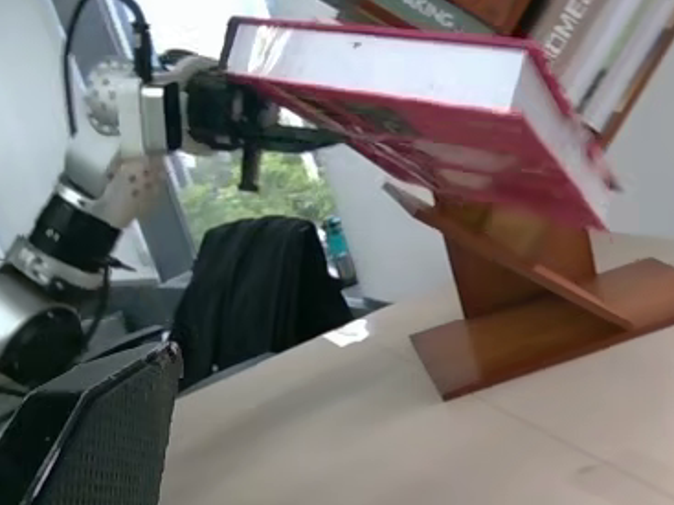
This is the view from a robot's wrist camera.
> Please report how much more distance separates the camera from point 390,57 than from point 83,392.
~12.2 inches.
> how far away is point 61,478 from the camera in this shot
~2.6 inches.
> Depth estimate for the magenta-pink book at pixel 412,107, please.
~15.3 inches.
